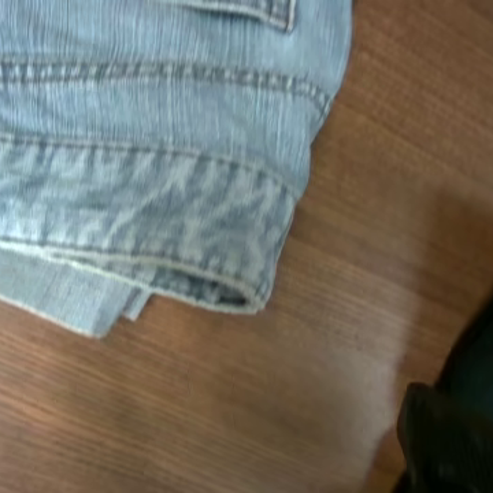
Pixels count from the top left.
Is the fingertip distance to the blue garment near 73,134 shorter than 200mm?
yep
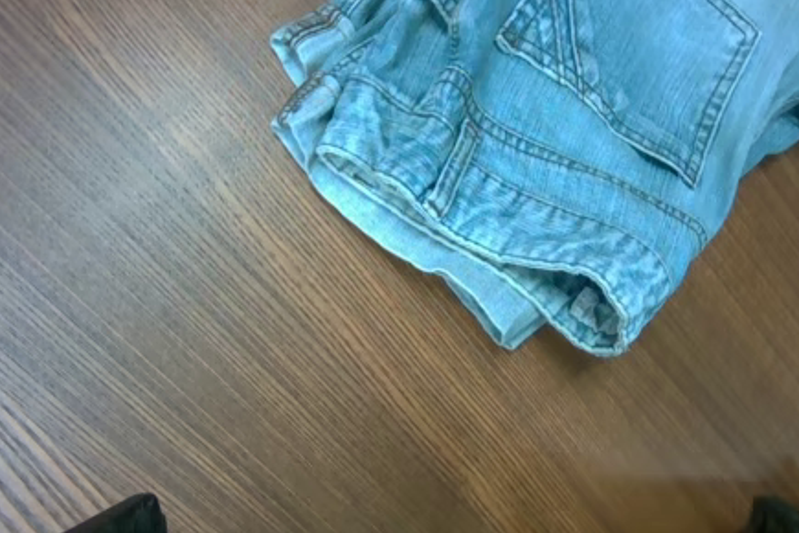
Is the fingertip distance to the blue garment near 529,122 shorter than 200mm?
nope
